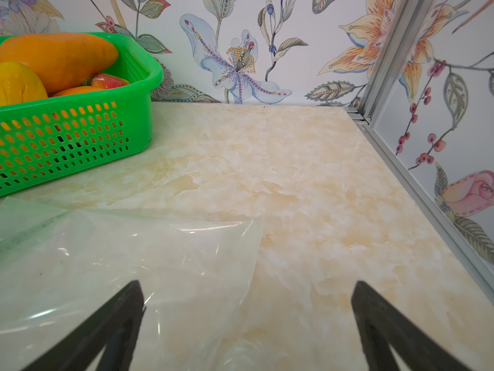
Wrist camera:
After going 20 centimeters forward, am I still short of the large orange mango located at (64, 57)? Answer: yep
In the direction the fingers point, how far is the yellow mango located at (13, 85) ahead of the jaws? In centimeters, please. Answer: 17.5
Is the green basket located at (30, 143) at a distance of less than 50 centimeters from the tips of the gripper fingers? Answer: yep
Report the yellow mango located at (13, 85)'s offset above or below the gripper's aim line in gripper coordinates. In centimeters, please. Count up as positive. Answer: 7.1
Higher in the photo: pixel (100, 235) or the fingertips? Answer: pixel (100, 235)
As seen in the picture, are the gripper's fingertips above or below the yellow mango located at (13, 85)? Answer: below
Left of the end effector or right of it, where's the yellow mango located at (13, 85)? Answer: left
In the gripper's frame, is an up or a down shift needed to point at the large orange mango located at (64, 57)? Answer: up
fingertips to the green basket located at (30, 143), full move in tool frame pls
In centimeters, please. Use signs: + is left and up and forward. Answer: [21.7, 2.6, 12.9]
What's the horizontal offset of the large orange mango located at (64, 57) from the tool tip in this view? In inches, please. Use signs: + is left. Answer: 10.1
